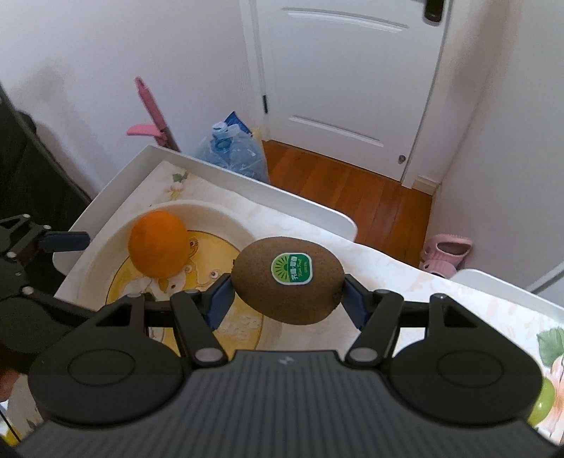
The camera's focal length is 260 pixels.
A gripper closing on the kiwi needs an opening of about 5.6 cm.
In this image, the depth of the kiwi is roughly 11.6 cm.
